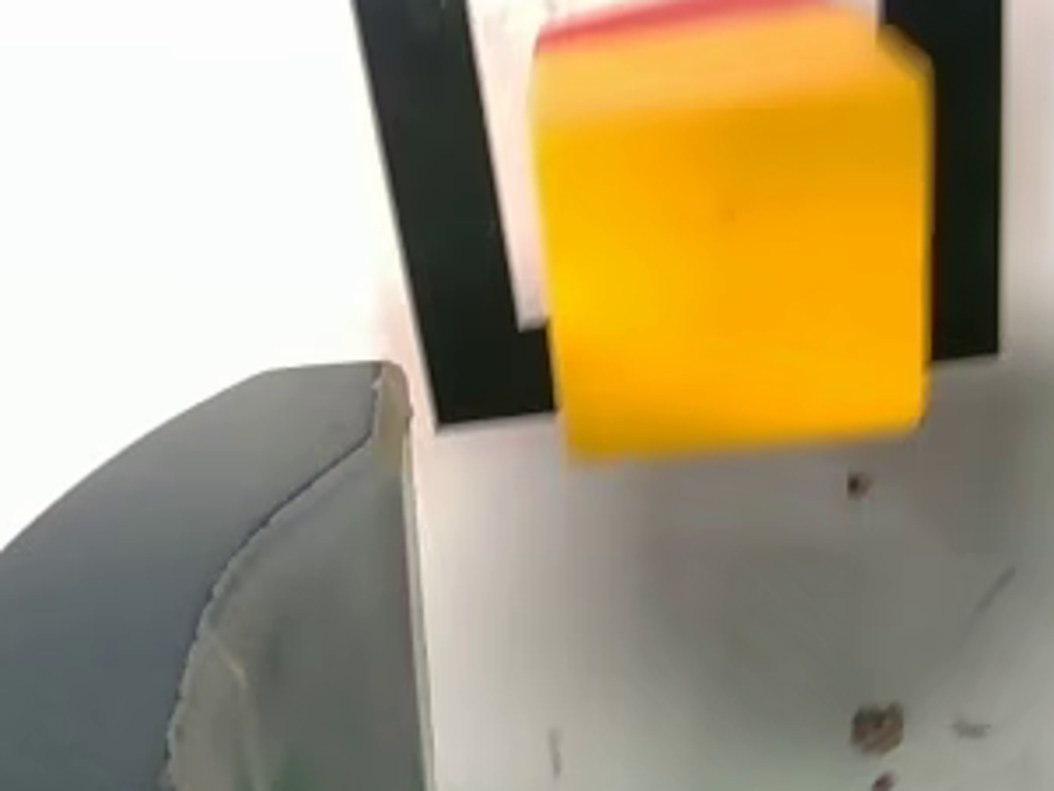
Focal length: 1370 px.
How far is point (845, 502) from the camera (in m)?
0.246
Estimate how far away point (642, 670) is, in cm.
26.9
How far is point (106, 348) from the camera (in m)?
0.248
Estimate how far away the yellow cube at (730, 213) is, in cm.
14.0
